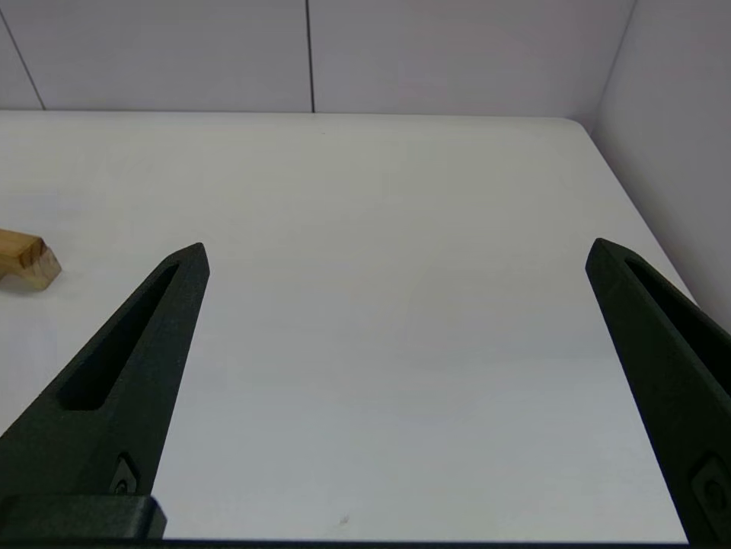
Q1. Answer this for the image: the point at 291,200 closer to the camera than the point at 99,97?
A1. Yes

Q2. I need the actual distance from the point at 99,97 to the point at 544,75, not the on-screen one.
A2. Around 60.4 cm.

Q3. What depth would a depth sensor at the camera report for the point at 517,28?
A3. I'd say 60.4 cm.

Q4. What is the depth value of the point at 544,75?
A4. 64.4 cm or so.

Q5. Check which of the point at 569,287 and the point at 576,107 is farther from the camera.
A5. Probably the point at 576,107.

